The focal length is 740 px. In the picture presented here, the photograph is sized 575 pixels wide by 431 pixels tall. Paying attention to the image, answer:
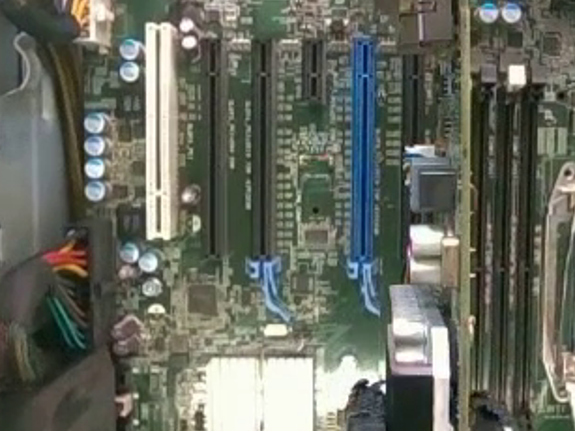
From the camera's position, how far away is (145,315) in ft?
1.053

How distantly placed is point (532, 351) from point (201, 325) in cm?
14.1

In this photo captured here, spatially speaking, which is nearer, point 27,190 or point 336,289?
point 27,190

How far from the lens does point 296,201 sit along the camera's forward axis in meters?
0.311

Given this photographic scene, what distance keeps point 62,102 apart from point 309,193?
4.17 inches

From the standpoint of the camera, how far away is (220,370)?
0.316m

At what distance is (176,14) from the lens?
0.308 m

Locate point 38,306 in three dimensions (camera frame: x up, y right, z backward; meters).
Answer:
(-0.030, -0.083, -0.263)

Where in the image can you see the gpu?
[418,379]

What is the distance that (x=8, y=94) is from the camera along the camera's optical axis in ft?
0.885

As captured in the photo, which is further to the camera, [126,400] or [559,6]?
[126,400]

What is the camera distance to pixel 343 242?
0.311 meters

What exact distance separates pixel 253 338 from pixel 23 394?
101mm

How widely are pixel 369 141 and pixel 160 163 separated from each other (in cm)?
8.4

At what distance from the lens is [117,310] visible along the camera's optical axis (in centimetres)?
32.0

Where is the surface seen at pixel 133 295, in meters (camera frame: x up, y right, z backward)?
(-0.033, -0.063, -0.320)

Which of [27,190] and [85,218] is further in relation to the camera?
[85,218]

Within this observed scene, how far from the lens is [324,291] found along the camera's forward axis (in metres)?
0.314
